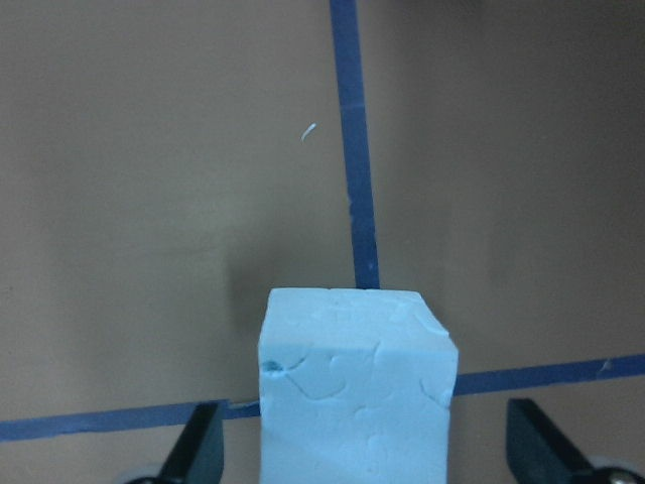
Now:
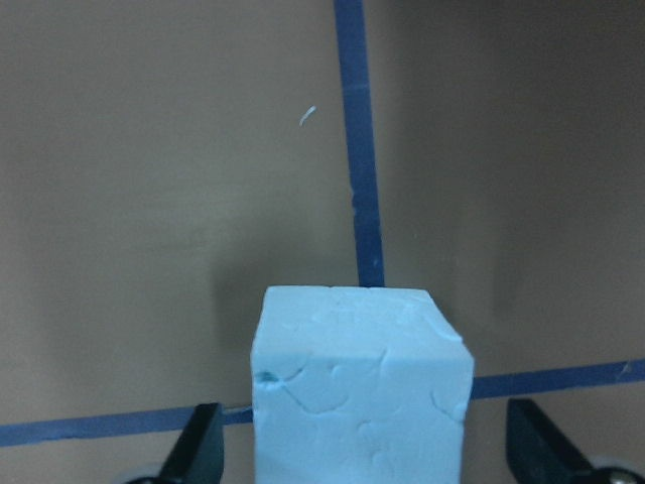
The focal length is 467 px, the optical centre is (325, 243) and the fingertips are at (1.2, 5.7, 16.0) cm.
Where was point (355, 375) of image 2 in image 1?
[351, 365]
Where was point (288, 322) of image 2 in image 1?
[291, 319]
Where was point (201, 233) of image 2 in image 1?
[210, 239]
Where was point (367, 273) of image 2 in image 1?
[363, 276]
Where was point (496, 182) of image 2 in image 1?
[483, 189]
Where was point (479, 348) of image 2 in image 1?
[466, 345]
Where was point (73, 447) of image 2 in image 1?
[87, 440]
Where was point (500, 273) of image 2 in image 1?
[487, 275]
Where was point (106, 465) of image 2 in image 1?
[118, 458]
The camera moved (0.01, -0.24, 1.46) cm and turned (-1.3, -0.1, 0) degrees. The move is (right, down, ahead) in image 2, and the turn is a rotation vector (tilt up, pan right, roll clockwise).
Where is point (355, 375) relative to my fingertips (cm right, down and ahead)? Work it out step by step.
Same point in image 1: (351, 365)
Lens distortion: small
Without the rotation = (351, 365) rotated by (1.3, 0.1, 0) degrees = (352, 354)
Shift in y = 354 - 375 = -21 px
Pixels from centre = 354 - 243 = 111 px
Depth = (focal length * move down - pixels from centre * move ahead) / shift = (467 * (-0.24) - 111 * 1.46) / (-21) = (-112.08 - 162.06) / (-21) = -274.14 / (-21) = 13.1 cm
Right of the camera = (x - centre x) * depth / focal length = (355 - 325) * 13.1 / 467 = 0.8 cm
Down from the camera = (y - centre y) * depth / focal length = (375 - 243) * 13.1 / 467 = 3.7 cm
From the fingertips = (right, down, depth) - fingertips = (0.8, 3.7, 13.1) - (1.2, 5.7, 16.0) = (-0.4, -2.0, -2.9) cm
Between the fingers? no
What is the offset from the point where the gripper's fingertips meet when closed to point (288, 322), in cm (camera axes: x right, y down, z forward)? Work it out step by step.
Same point in image 1: (291, 319)
Lens distortion: small
Without the rotation = (291, 319) rotated by (1.3, 0.1, 0) degrees = (292, 308)
Shift in y = 308 - 322 = -14 px
Pixels from centre = 308 - 243 = 65 px
Depth = (focal length * move down - pixels from centre * move ahead) / shift = (467 * (-0.24) - 65 * 1.46) / (-14) = (-112.08 - 94.9) / (-14) = -206.98 / (-14) = 14.8 cm
Right of the camera = (x - centre x) * depth / focal length = (288 - 325) * 14.8 / 467 = -1.2 cm
Down from the camera = (y - centre y) * depth / focal length = (322 - 243) * 14.8 / 467 = 2.5 cm
From the fingertips = (right, down, depth) - fingertips = (-1.2, 2.5, 14.8) - (1.2, 5.7, 16.0) = (-2.4, -3.2, -1.2) cm
Between the fingers? no
